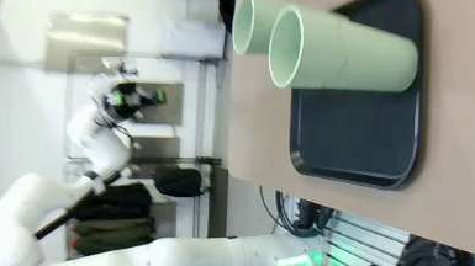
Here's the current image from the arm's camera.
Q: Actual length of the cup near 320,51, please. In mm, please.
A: 172 mm
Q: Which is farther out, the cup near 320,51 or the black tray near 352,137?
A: The black tray
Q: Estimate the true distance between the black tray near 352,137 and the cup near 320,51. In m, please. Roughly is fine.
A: 0.22 m
